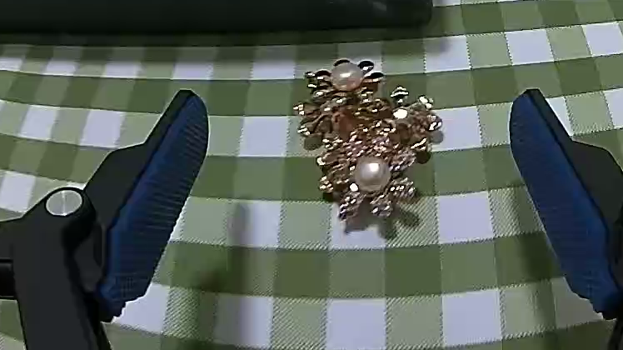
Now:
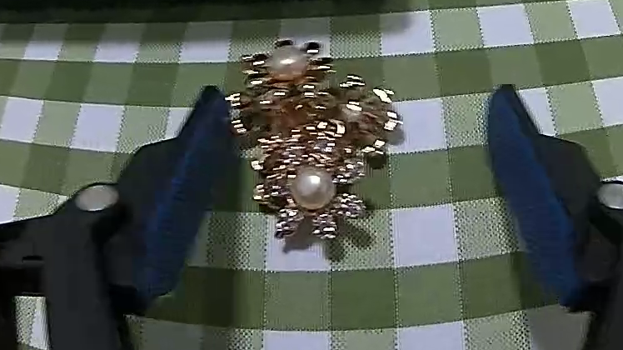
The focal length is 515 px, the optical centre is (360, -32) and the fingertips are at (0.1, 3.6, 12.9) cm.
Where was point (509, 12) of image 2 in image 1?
[533, 35]
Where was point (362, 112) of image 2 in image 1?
[409, 116]
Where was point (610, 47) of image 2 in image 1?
[620, 63]
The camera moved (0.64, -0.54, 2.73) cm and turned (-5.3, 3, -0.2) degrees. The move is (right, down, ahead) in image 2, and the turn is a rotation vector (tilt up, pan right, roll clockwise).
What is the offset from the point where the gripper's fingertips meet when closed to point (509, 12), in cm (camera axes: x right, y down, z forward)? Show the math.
Match in image 1: (533, 35)
Lens distortion: too large to triangulate
Estimated depth ≈ 14.8 cm
Right of the camera = (x − centre x) × depth / focal length = (509 − 360) × 14.8 / 515 = 4.3 cm
Down from the camera = (y − centre y) × depth / focal length = (12 − (-32)) × 14.8 / 515 = 1.3 cm
From the fingertips = (right, down, depth) − fingertips = (4.3, 1.3, 14.8) − (0.1, 3.6, 12.9) = (4.2, -2.3, 1.9) cm
Between the fingers? no
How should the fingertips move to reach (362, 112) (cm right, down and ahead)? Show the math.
Match in image 1: (409, 116)
Lens distortion: small
Without the rotation = (409, 116) rotated by (5.3, -3, 0.2) degrees = (381, 65)
Disparity in y = 65 − 112 = -47 px
Pixels from centre = 65 − (-32) = 97 px
Depth = (focal length × move down − pixels from centre × move ahead) / disparity = (515 × (-0.54) − 97 × 2.73) / (-47) = (-278.1 − 264.81) / (-47) = -542.91 / (-47) = 11.6 cm
Right of the camera = (x − centre x) × depth / focal length = (362 − 360) × 11.6 / 515 = 0.0 cm
Down from the camera = (y − centre y) × depth / focal length = (112 − (-32)) × 11.6 / 515 = 3.2 cm
From the fingertips = (right, down, depth) − fingertips = (0.0, 3.2, 11.6) − (0.1, 3.6, 12.9) = (-0.1, -0.4, -1.3) cm
Between the fingers? yes
